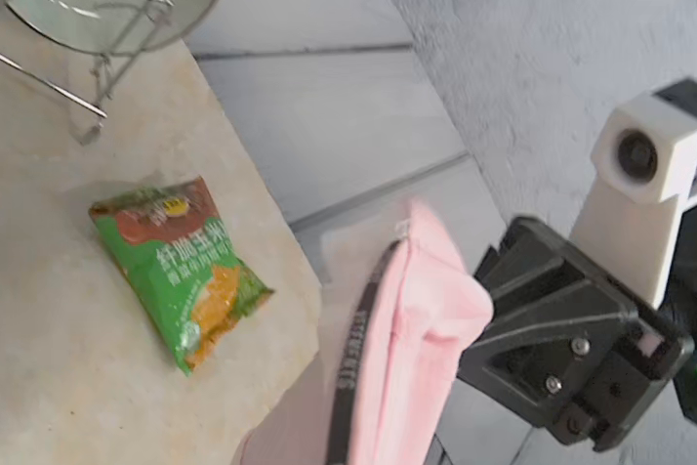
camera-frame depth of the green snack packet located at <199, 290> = 519 millimetres
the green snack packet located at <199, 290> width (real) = 92 millimetres
